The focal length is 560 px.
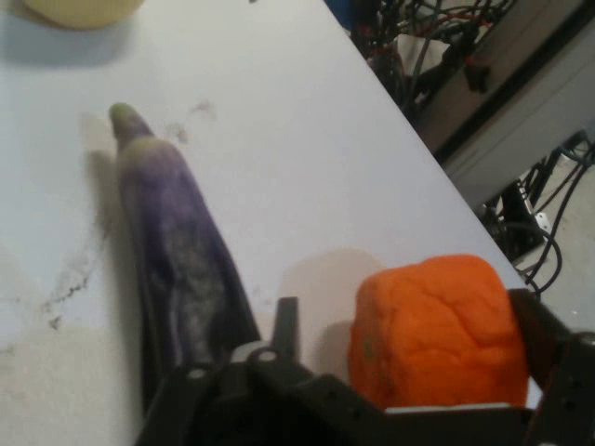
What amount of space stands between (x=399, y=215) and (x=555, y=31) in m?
0.305

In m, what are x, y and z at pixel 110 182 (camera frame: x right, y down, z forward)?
(-0.074, -0.016, 0.224)

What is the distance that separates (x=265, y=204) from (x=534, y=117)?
1.296ft

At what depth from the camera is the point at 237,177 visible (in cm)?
24.9

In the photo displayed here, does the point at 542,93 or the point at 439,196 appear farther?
the point at 542,93

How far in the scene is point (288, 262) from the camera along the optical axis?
0.783ft

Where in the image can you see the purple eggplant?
(178,251)

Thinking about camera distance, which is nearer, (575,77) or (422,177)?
(422,177)

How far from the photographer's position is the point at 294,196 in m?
0.255

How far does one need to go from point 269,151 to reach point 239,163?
0.68 inches

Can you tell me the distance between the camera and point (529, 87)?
52.0 centimetres

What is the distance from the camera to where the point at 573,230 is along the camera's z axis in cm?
177.5

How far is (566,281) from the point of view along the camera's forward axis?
1653 millimetres

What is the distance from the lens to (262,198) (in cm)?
24.9

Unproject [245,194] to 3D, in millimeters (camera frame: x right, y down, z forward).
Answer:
(-23, -12, 247)

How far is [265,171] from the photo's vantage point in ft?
0.844

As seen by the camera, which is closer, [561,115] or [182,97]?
[182,97]
